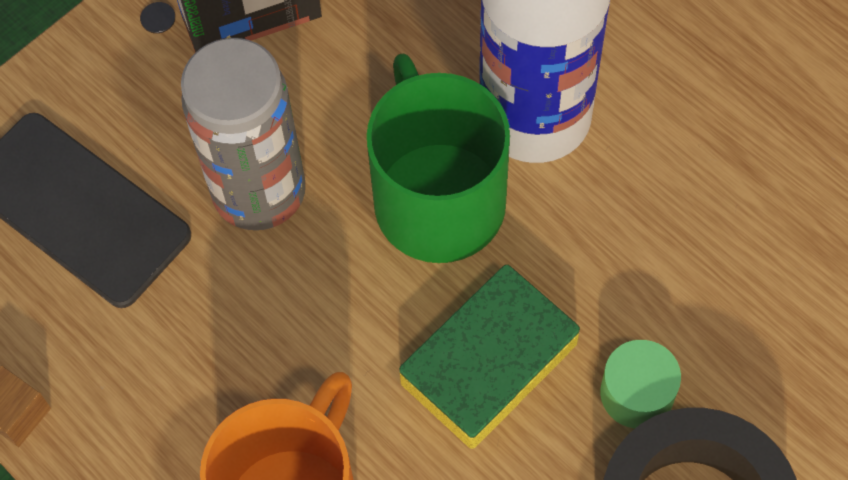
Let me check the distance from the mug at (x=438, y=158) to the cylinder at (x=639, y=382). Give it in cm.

approx. 20.8 cm

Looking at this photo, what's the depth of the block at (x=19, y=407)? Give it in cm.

approx. 99.6 cm

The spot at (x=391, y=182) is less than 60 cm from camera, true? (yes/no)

no

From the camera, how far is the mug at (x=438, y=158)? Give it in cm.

approx. 108.9 cm

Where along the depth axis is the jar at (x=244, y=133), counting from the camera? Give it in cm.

approx. 95.5 cm

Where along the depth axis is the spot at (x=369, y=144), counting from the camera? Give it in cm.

approx. 99.2 cm

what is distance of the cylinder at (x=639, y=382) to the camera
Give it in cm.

approx. 99.2 cm

